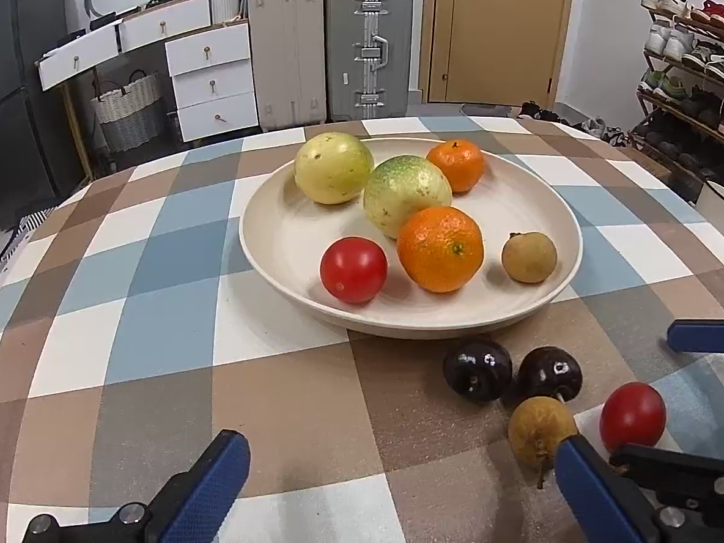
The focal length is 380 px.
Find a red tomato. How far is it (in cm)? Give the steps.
Position in the image: (354, 264)
Opposite edges: (326, 251), (382, 286)
Span in pixels = sqrt((382 - 326)**2 + (286 - 251)**2) = 66 px
Real span ~ 3.1 cm
Depth = focal length * real span / span in pixels = 380 * 3.1 / 66 = 17.8 cm
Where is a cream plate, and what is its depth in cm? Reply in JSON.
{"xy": [287, 234], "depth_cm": 21.8}
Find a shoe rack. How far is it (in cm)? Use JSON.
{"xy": [643, 96], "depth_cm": 126.0}
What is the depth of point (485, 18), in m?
1.897
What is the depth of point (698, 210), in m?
0.981
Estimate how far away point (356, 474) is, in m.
0.133
